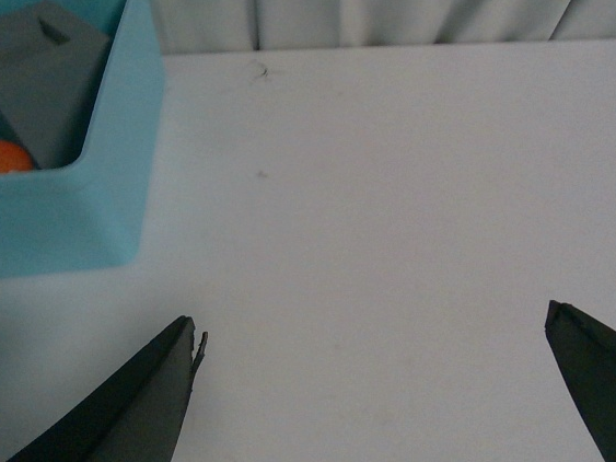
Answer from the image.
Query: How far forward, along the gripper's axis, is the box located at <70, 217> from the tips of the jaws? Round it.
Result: 0.14 m
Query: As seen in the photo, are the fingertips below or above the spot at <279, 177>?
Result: below
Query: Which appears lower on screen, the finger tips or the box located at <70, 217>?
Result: the finger tips
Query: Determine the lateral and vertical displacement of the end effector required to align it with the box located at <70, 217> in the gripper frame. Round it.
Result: left 0.15 m, then down 0.05 m
